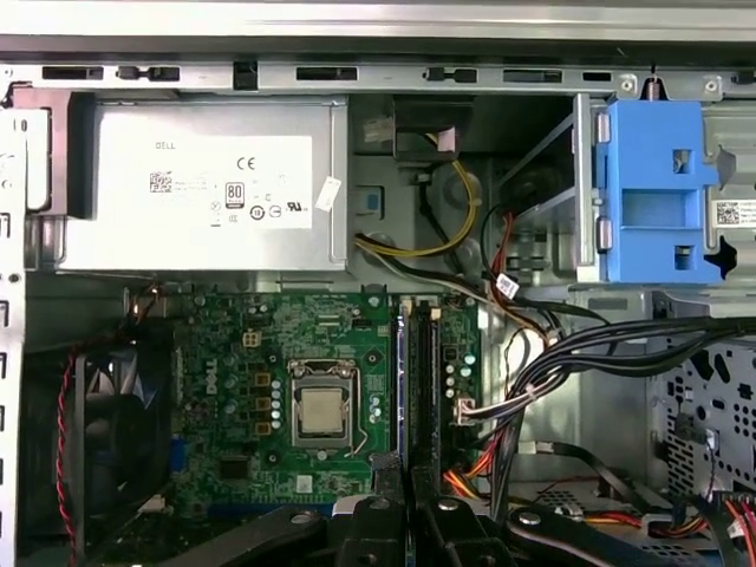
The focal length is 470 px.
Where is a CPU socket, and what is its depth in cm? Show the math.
Position in the image: (321, 383)
Opposite edges: (323, 360), (326, 448)
Apparent size = √((326 − 323)² + (448 − 360)²) = 88 px
Physical size ≈ 6.4 cm
Depth = focal length × physical size ÷ apparent size = 470 × 6.4 ÷ 88 = 34.2 cm
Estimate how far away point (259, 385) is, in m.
0.34
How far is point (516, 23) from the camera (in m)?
0.20
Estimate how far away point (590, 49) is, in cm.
20.0
